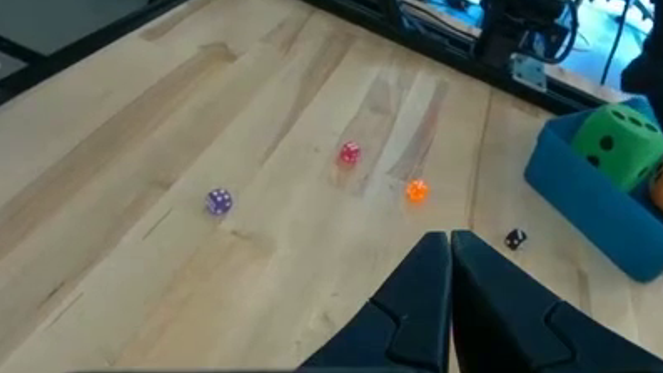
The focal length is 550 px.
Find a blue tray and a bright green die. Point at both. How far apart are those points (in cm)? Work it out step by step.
Blue tray: at (638, 238), depth ~ 50.2 cm
Bright green die: at (620, 141), depth ~ 56.4 cm
Difference in the image plane ~ 9.3 cm
Depth difference = 56.4 - 50.2 = 6.2 cm
Total distance = sqrt(difference in the image plane**2 + depth difference**2) = sqrt(9.3**2 + 6.2**2) = 11.2 cm
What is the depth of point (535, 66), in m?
0.78
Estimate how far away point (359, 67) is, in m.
0.65
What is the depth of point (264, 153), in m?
0.47
